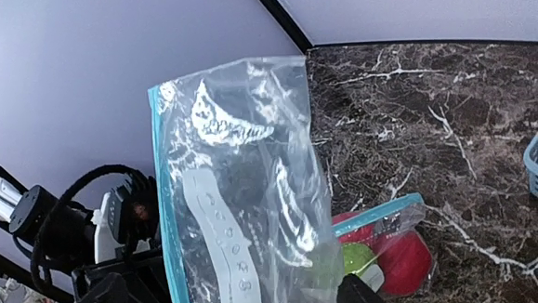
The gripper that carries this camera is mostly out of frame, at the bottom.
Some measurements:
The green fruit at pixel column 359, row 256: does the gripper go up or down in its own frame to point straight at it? down
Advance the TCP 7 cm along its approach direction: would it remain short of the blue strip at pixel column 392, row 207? yes
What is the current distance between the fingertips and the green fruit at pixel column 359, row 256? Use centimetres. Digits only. 24.0
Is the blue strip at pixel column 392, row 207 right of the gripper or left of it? right
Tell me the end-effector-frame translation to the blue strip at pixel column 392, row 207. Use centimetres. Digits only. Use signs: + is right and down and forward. 14.9, 9.2, 14.9
